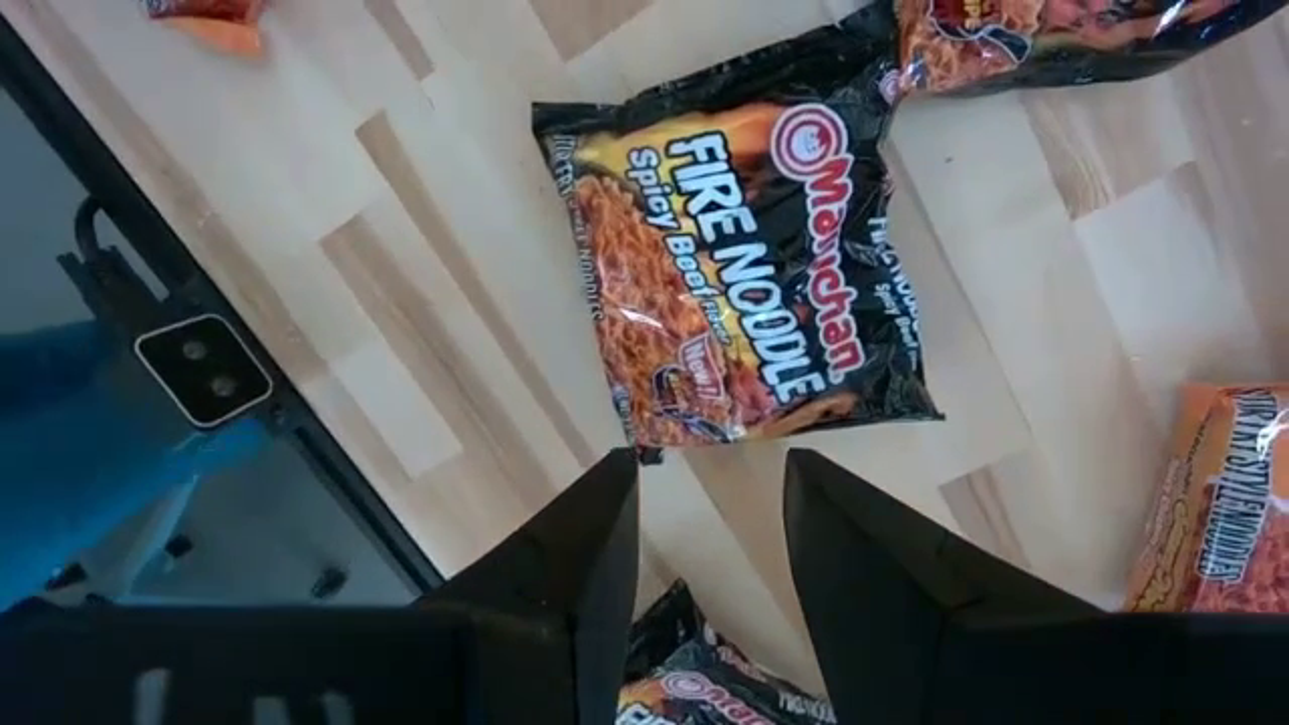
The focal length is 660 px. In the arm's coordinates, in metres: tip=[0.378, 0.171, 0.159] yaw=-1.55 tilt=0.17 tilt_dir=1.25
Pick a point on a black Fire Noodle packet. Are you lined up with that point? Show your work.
Black Fire Noodle packet: pixel (746, 272)
Going straight down, the gripper lands at: (741, 315)
Gap right in the picture: about 0.001 m
Gap up in the picture: about 0.015 m
Picture right, in the arm's axes = (cos(yaw), sin(yaw)) = (cos(-1.55), sin(-1.55)) = (0.021, -1.000)
Picture up, in the arm's axes = (-sin(yaw), cos(yaw)) = (1.000, 0.021)
Move = gap right * picture right + gap up * picture up = 0.001 * (0.021, -1.000) + 0.015 * (1.000, 0.021) = (0.015, -0.001) m
Target = tip + move = (0.378, 0.171) + (0.015, -0.001) = (0.393, 0.170) m
Distance to move = sqrt(0.015^2 + (-0.001)^2) = 0.015 m
Lined up (within 0.02 m)? 0.015 < 0.02, so yes
